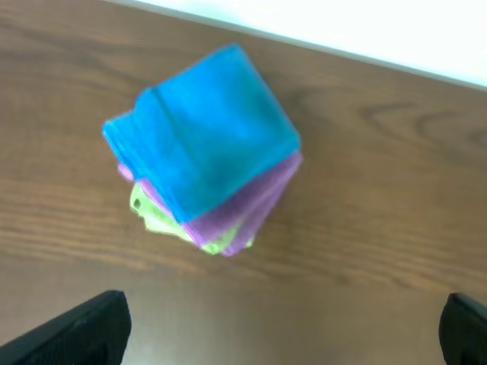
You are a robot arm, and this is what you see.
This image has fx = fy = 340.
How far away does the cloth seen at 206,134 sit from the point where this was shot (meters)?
0.317 meters
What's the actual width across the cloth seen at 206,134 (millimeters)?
151 millimeters
